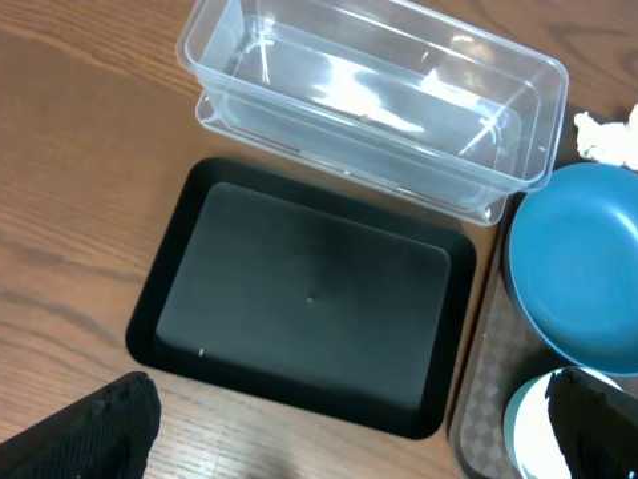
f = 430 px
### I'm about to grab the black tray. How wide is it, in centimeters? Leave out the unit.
19.4

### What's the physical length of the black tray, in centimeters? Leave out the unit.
28.2

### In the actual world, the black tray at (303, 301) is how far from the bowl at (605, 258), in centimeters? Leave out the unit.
31.4

